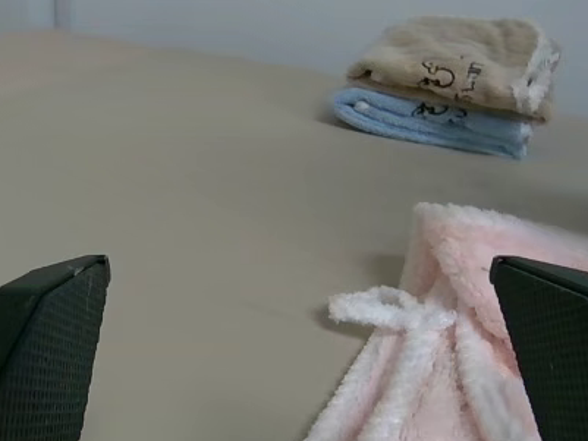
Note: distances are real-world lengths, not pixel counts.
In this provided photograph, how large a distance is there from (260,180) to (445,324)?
0.170 m

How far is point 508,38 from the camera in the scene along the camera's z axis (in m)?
0.468

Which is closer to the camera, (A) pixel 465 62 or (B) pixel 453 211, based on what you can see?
(B) pixel 453 211

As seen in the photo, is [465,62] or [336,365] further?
[465,62]

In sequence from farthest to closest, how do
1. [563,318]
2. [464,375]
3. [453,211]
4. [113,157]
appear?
1. [113,157]
2. [453,211]
3. [464,375]
4. [563,318]

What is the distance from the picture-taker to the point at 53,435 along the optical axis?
0.240 ft

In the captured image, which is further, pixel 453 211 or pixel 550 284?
pixel 453 211

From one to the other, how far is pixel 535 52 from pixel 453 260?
0.296 meters

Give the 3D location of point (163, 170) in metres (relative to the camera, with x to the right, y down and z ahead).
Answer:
(-0.078, -0.030, 0.343)

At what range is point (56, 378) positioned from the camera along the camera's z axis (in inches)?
2.94

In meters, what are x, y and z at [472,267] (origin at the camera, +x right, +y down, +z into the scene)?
(0.067, 0.018, 0.226)

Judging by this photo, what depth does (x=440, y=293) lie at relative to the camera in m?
0.225

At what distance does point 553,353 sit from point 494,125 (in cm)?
39.8

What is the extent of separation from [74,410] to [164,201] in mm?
228

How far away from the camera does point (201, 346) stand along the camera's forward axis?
0.200 m

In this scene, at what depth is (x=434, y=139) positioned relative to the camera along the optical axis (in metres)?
0.472

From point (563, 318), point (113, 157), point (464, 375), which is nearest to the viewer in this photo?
point (563, 318)

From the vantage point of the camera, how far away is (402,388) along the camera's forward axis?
0.594 feet

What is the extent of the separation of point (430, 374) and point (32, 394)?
0.474 feet

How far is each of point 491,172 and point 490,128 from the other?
0.045 metres

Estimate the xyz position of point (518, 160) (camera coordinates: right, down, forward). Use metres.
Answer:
(0.175, -0.047, 0.471)

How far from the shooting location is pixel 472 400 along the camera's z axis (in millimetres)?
173

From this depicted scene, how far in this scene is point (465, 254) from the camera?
0.766 feet
